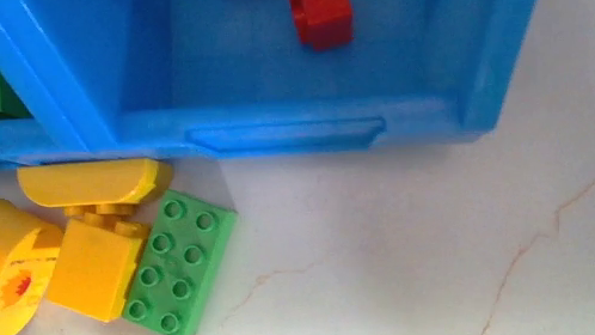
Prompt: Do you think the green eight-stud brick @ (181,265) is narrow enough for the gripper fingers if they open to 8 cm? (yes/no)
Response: Yes.

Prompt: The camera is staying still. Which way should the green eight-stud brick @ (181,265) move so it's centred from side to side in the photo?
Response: right

